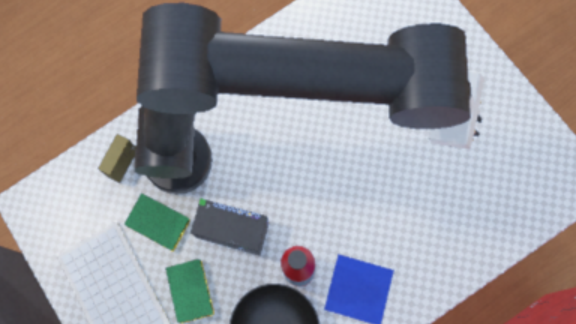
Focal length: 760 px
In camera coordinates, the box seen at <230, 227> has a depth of 4.4 feet.
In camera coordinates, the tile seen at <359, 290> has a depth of 4.5 feet.
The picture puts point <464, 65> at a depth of 3.2 feet.
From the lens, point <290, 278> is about 4.2 feet away.
